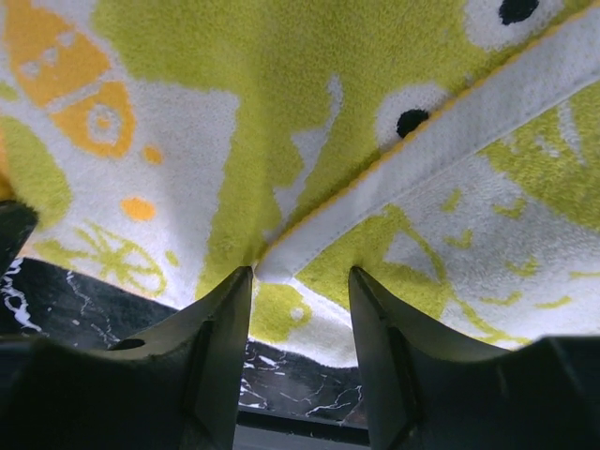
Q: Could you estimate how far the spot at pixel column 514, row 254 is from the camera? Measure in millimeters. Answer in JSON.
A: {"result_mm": 133}
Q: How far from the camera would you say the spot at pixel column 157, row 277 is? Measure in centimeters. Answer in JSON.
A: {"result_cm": 16.2}
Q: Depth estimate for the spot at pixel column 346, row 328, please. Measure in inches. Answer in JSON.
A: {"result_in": 6.9}
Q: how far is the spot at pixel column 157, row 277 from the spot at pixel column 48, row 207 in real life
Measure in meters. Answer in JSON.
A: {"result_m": 0.050}
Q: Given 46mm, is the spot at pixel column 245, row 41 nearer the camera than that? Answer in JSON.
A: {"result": false}
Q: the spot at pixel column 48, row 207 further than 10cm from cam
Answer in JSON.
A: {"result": true}
